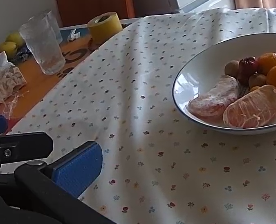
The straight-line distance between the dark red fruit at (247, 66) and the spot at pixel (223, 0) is 1.017 m.
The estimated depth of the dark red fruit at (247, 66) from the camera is 0.367 m.
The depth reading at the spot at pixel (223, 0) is 1.255 m.
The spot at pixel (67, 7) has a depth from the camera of 1.398 m.
